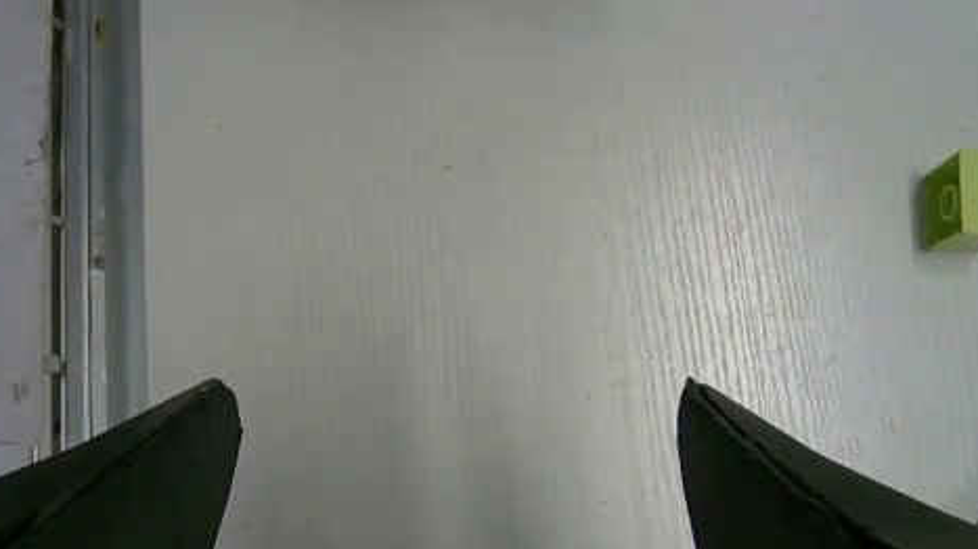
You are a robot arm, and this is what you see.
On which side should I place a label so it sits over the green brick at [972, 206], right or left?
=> right
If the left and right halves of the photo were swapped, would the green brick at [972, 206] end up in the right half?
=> no
